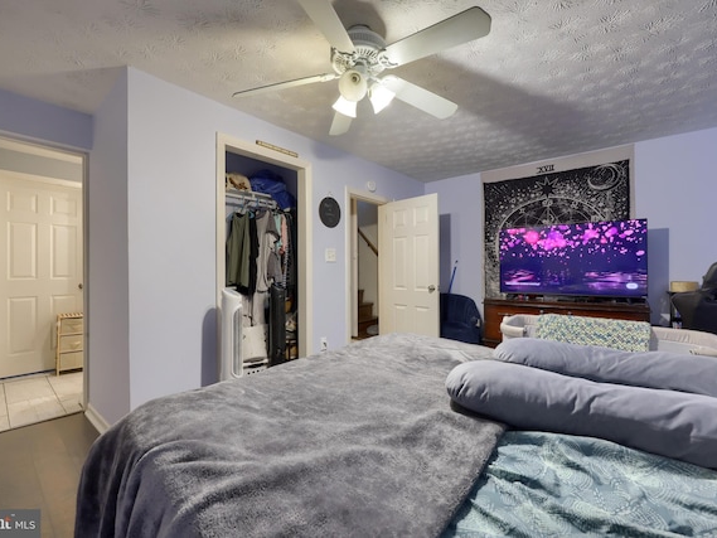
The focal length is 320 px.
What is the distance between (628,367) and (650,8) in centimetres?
162

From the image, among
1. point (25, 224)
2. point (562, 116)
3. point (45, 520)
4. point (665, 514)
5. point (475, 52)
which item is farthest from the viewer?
point (25, 224)

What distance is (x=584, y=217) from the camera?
3.36 meters

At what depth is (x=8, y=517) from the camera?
123 centimetres

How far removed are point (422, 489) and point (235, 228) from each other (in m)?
2.69

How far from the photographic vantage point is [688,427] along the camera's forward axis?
0.63 metres

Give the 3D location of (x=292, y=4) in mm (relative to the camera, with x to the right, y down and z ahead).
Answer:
(-288, -1159, 1406)

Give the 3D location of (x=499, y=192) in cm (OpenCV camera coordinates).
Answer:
(167, -91, 382)

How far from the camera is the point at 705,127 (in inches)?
108

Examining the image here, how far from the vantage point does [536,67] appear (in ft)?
6.09

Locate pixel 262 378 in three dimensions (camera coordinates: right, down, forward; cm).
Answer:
(-33, 38, 111)

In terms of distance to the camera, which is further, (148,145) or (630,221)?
(630,221)

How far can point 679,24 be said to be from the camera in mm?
1525

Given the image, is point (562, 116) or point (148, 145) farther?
point (562, 116)

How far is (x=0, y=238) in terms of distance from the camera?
2.89 m

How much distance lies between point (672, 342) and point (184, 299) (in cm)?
308

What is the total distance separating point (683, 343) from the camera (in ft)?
6.51

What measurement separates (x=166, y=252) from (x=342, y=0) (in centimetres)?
165

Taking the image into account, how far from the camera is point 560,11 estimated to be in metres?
1.46

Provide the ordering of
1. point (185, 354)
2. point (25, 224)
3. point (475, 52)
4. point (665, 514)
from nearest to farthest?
point (665, 514) → point (475, 52) → point (185, 354) → point (25, 224)

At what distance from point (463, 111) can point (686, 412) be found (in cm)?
228

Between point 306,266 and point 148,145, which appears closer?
point 148,145

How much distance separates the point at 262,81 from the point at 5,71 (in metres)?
1.42
